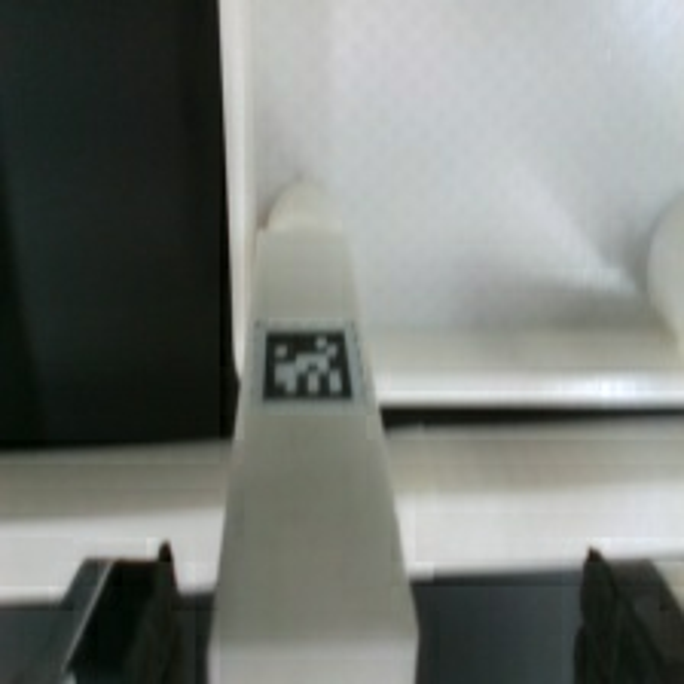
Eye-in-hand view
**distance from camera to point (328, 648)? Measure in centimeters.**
About 7.1 cm.

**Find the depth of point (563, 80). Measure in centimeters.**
About 18.9 cm.

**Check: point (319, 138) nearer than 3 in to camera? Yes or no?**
No.

